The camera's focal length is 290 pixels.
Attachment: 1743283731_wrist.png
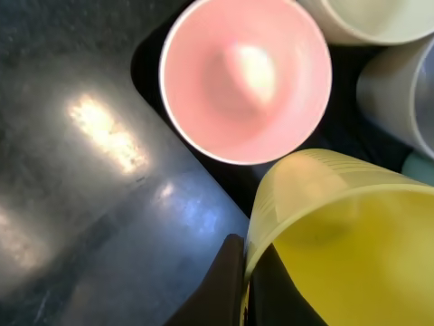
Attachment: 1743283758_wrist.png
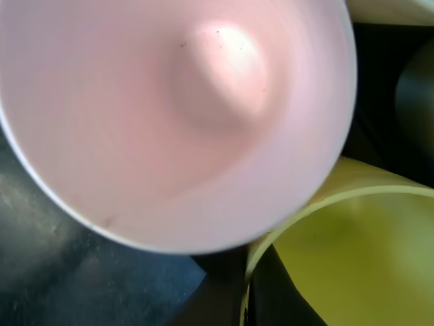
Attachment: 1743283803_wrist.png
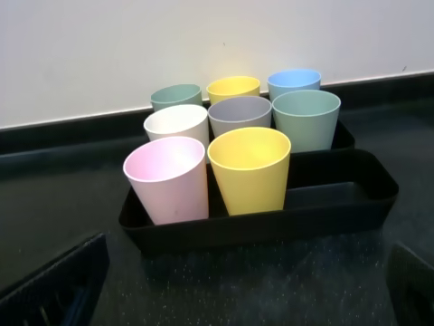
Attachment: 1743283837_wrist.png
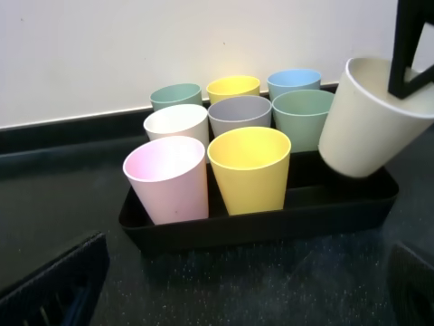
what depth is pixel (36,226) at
0.36m.
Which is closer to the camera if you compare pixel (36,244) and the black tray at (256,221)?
The black tray at (256,221).
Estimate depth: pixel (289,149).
0.24m.
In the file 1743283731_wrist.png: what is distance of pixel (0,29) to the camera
0.21m.
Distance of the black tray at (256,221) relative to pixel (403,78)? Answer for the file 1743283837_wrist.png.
0.17m.
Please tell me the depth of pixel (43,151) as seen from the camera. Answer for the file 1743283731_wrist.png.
0.22m.
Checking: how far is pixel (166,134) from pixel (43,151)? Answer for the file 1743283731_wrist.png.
0.09m.
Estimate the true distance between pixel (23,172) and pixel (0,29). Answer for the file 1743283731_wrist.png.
0.10m.
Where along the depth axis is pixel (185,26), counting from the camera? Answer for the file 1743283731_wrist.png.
0.13m.
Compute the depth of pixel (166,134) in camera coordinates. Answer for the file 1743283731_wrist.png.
0.22m.
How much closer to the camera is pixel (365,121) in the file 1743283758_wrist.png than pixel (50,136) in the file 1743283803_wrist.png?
0.36m.
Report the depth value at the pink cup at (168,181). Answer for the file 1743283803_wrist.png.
0.24m.
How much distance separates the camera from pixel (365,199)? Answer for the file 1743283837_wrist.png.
0.30m.
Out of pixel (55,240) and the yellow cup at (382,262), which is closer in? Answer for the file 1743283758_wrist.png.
The yellow cup at (382,262).
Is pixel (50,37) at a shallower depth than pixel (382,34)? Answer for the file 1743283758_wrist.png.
Yes.
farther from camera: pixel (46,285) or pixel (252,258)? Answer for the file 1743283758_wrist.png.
Pixel (46,285).
